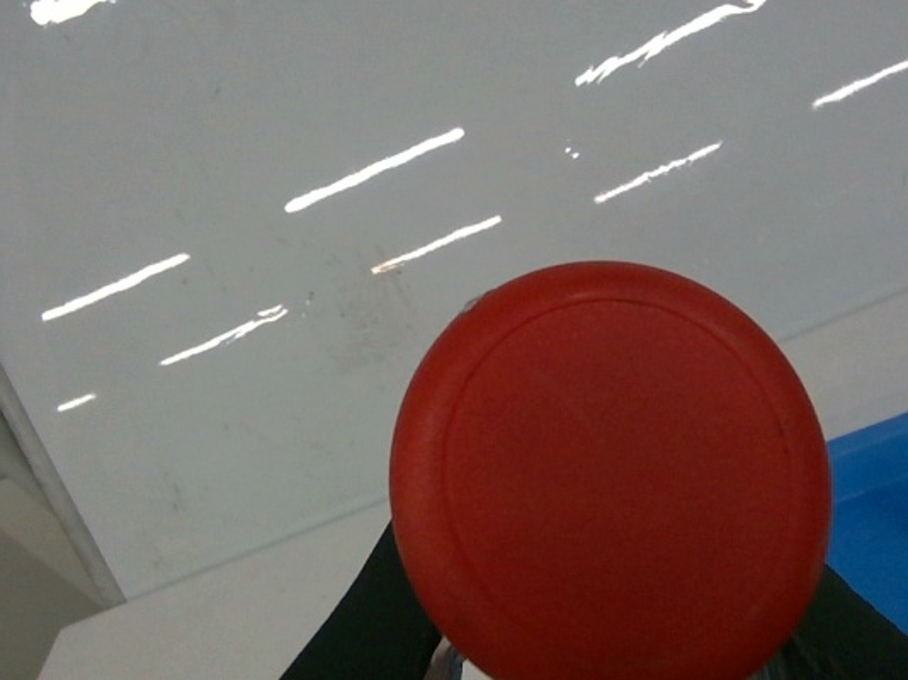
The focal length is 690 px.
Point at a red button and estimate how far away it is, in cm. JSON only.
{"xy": [612, 476], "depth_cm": 5.8}
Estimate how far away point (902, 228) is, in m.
0.556
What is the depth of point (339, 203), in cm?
57.0
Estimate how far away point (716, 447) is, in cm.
5.8
